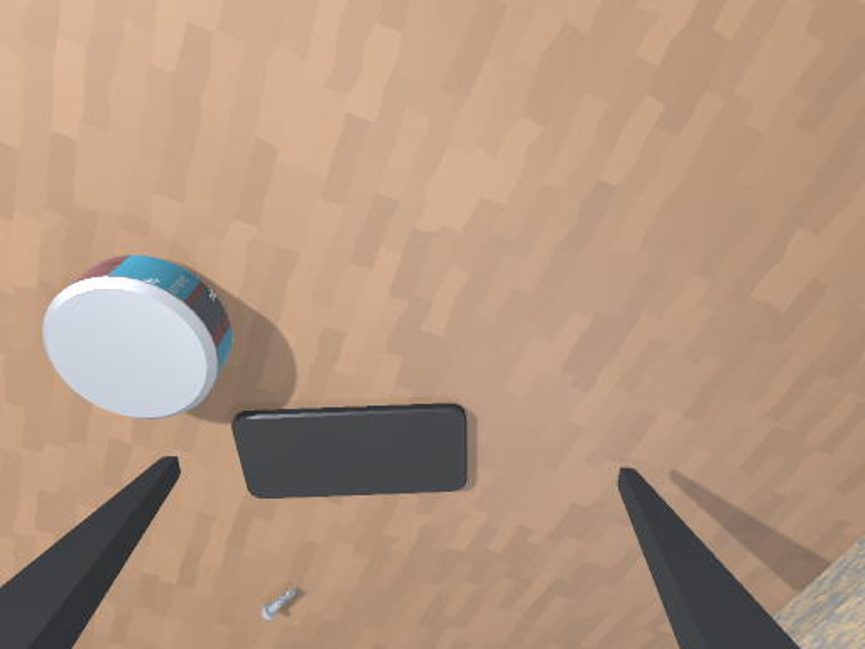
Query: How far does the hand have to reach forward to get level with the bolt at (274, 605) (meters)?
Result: About 0.194 meters, forward only.
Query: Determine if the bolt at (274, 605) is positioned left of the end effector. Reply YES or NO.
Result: YES
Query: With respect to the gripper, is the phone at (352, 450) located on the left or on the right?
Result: My answer: left.
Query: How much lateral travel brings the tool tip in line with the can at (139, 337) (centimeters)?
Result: Roughly 14.0 centimeters to the left for the can at (139, 337).
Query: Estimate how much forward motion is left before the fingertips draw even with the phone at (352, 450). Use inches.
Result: Roughly 7.2 inches.
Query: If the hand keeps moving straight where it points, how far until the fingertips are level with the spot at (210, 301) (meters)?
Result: I'd say 0.164 meters.
